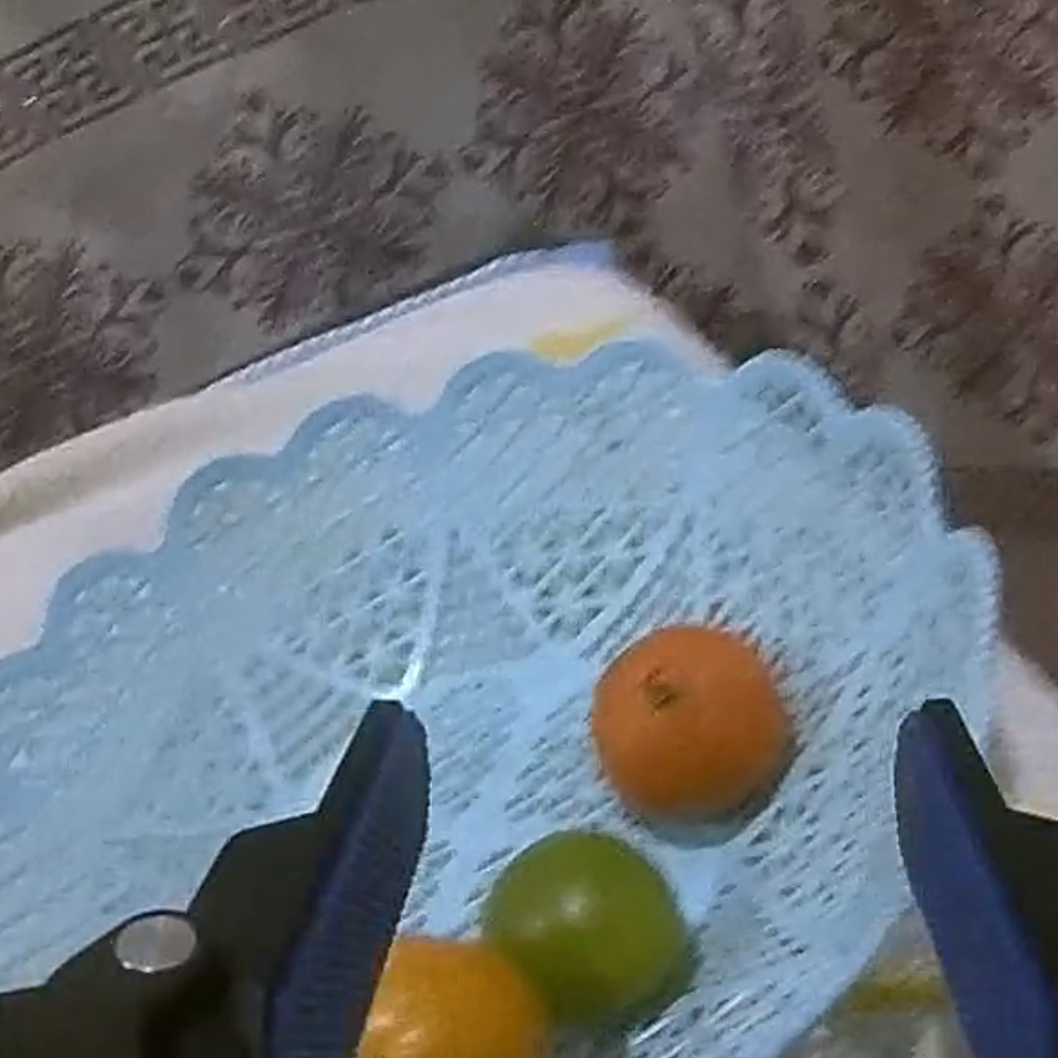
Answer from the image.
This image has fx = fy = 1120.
depth order the green fruit at (577, 910) vs the lacy scalloped blue basket at (467, 558) - farther: lacy scalloped blue basket
the oval orange fruit at (688, 714) physical width (centimeters): 3.6
lens-to-oval orange fruit at (688, 714) distance (centimeters): 19.9
3D dist the lacy scalloped blue basket at (467, 558) to the oval orange fruit at (688, 714) (centimeters): 10.0
